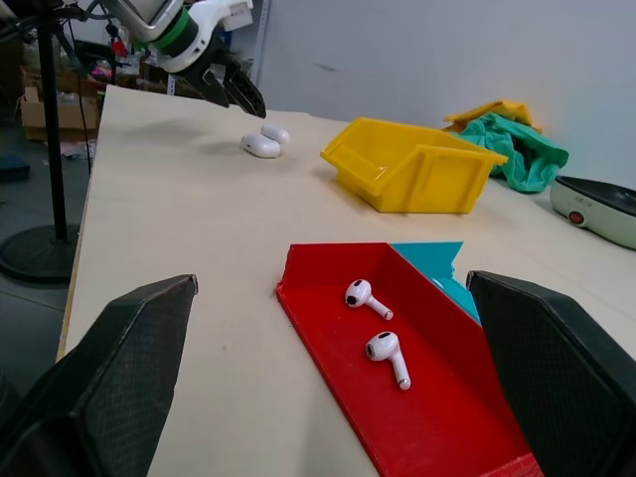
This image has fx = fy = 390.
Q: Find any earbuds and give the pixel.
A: column 359, row 293
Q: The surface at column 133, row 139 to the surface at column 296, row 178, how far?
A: 19.6 centimetres
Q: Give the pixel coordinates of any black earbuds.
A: no black earbuds in this image
